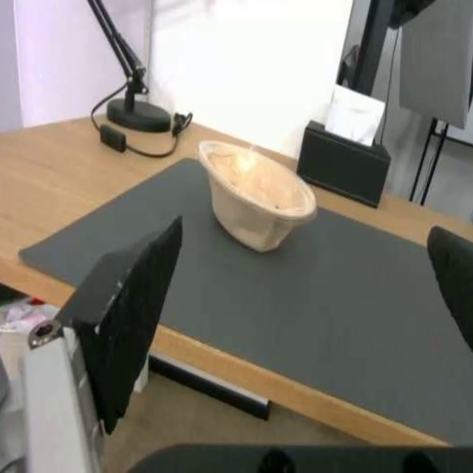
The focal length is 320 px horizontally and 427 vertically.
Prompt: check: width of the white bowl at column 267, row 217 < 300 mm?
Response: yep

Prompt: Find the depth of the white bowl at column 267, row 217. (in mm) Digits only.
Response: 381

